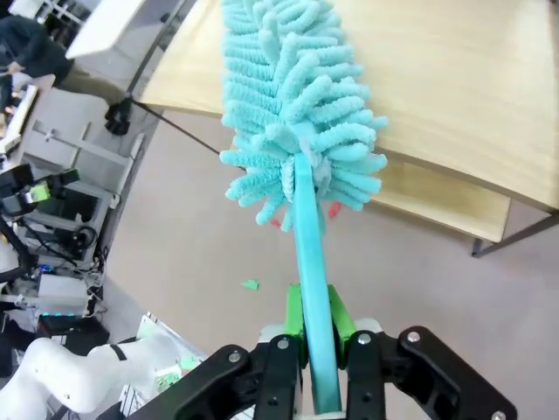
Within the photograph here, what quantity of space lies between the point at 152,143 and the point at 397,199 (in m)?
0.654

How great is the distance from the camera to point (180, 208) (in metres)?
0.695

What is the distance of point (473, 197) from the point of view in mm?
305

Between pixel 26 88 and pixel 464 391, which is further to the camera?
pixel 26 88

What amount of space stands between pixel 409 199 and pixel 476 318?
0.251 metres

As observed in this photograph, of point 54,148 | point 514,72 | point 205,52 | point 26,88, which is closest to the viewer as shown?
point 514,72

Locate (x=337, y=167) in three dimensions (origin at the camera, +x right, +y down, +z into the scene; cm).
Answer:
(3.2, -2.5, 15.3)

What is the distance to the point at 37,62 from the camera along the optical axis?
4.411ft

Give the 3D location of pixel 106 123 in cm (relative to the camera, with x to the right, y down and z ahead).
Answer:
(-139.3, -79.0, 233.6)

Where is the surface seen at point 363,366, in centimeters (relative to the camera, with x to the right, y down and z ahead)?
(2.8, 4.6, 8.8)

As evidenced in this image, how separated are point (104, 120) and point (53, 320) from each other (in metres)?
1.715

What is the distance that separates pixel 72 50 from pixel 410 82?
6.052 feet

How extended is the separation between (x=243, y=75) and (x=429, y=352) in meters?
0.152

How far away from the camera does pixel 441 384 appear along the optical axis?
7.9 cm

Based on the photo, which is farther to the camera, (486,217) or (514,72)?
(486,217)

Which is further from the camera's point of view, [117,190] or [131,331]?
[117,190]

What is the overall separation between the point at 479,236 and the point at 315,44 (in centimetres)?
27.5

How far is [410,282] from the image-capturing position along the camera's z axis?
0.466 m

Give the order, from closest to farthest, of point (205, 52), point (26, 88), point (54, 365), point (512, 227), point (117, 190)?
point (205, 52) < point (512, 227) < point (54, 365) < point (26, 88) < point (117, 190)

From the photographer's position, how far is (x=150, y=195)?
0.745 meters

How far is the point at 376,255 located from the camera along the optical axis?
498 mm

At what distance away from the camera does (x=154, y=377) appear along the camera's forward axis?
27.65 inches

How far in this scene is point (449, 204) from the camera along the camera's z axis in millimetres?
317
